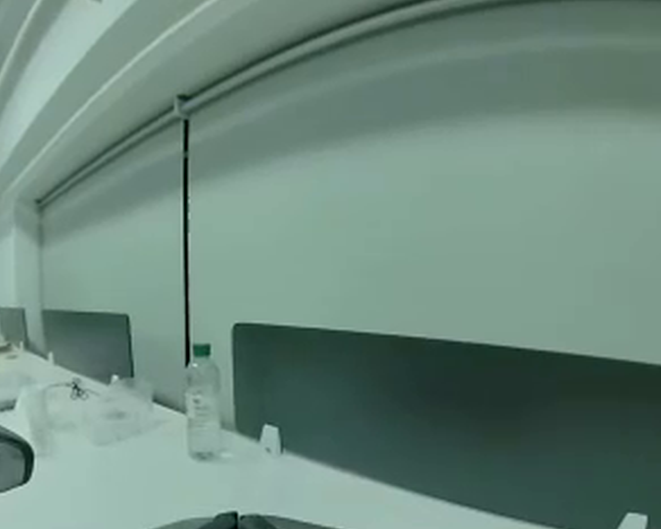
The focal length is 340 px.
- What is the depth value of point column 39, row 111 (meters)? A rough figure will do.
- Approximately 1.34 m.
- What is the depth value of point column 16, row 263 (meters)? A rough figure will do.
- Approximately 1.95 m.
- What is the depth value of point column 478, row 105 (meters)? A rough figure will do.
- Approximately 0.81 m.
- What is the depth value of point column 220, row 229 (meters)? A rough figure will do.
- Approximately 1.16 m.
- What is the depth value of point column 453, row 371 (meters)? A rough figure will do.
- Approximately 0.49 m.
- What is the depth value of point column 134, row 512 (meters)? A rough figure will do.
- Approximately 0.35 m.
